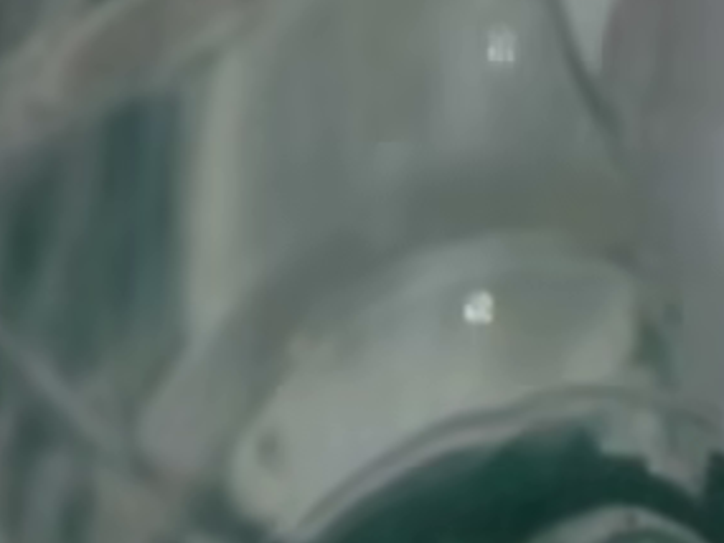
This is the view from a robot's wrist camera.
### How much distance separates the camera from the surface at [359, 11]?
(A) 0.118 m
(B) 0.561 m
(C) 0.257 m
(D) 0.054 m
(C) 0.257 m

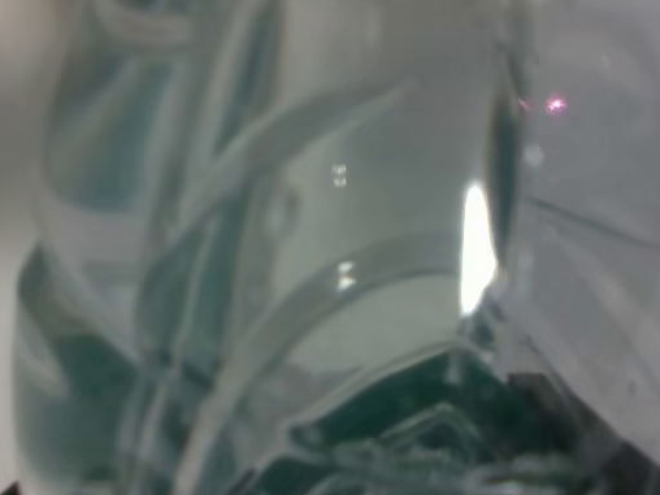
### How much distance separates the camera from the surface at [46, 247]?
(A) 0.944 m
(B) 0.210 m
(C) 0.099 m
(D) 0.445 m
(B) 0.210 m

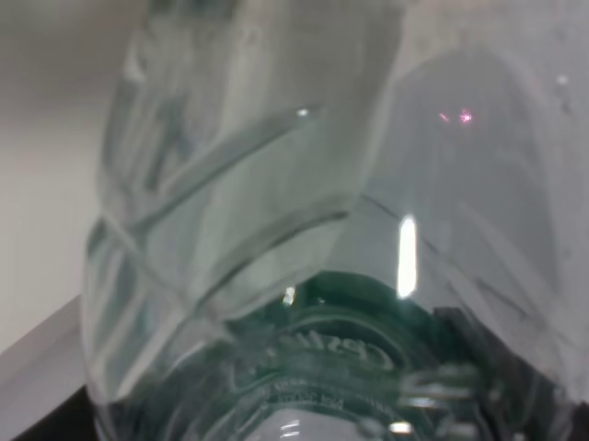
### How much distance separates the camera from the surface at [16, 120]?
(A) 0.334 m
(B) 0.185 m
(B) 0.185 m

